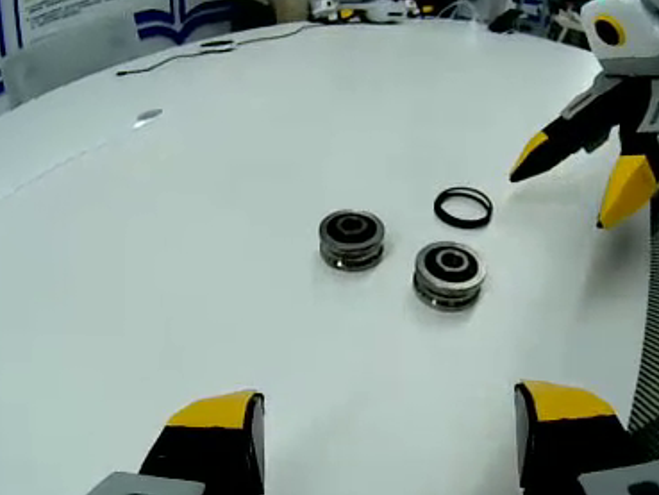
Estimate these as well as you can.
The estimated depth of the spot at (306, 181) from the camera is 12 in.
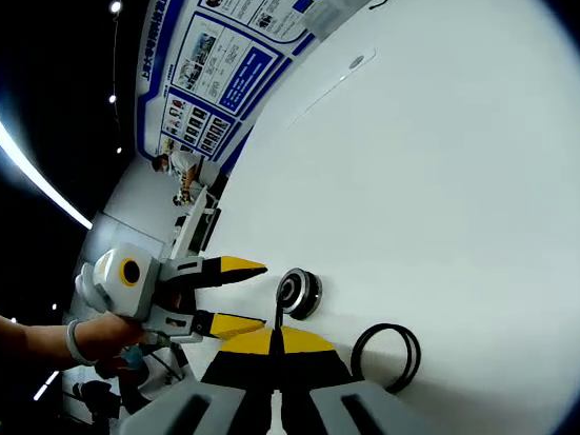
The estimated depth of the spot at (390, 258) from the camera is 5 in.
